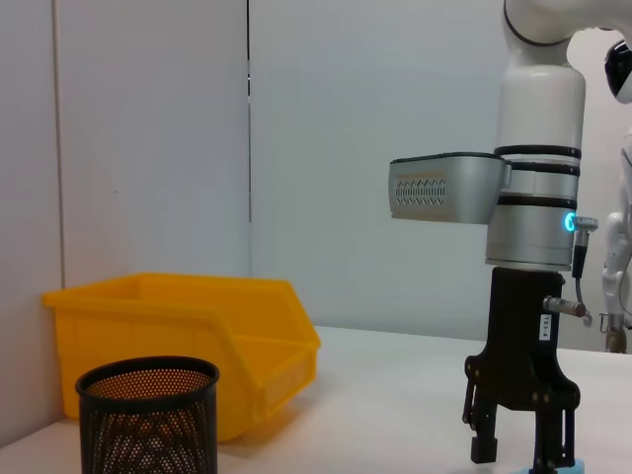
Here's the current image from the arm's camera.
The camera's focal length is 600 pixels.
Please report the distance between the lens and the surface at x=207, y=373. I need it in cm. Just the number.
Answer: 38.3
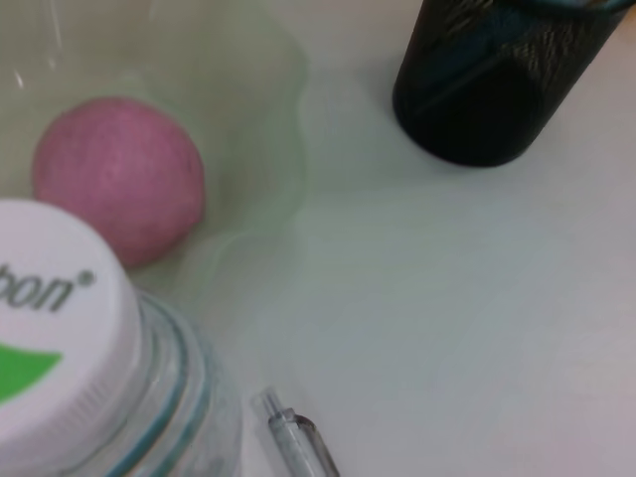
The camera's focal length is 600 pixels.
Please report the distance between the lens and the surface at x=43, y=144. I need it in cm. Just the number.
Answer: 22.7
